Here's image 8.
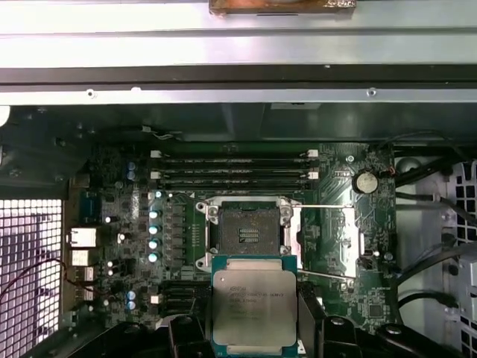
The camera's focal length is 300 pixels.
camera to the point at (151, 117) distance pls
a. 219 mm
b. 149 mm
a
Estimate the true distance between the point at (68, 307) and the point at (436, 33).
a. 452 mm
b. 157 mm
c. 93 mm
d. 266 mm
a
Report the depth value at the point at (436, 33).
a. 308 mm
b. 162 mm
a
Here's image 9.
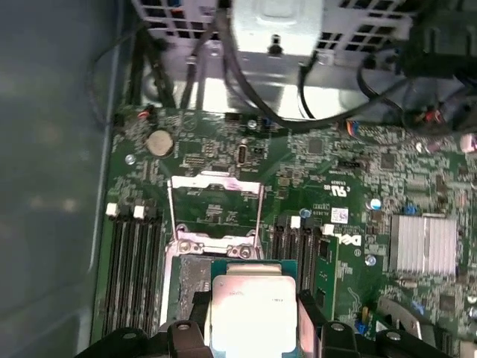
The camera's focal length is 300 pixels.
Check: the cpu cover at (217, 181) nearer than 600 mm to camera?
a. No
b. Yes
b
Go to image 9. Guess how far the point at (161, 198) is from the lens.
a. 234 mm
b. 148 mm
a
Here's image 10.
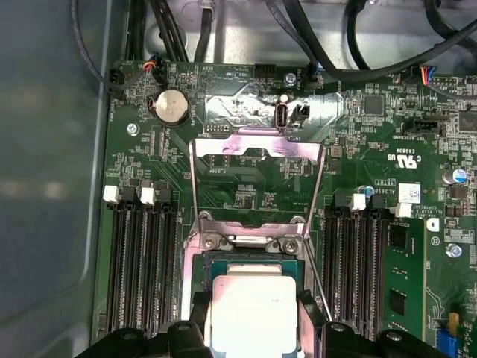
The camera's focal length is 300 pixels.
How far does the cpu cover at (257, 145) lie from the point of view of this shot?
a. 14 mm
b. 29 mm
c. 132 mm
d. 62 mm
c
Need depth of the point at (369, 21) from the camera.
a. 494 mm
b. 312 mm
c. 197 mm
c
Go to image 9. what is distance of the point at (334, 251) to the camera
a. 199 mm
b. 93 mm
a
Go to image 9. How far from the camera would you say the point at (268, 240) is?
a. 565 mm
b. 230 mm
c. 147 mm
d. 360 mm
b
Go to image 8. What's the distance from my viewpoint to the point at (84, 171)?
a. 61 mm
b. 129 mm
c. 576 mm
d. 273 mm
d
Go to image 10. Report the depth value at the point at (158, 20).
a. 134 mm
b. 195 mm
b
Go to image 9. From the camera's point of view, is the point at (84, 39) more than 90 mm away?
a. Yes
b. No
a
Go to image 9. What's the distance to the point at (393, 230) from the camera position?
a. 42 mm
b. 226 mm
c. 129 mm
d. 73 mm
b
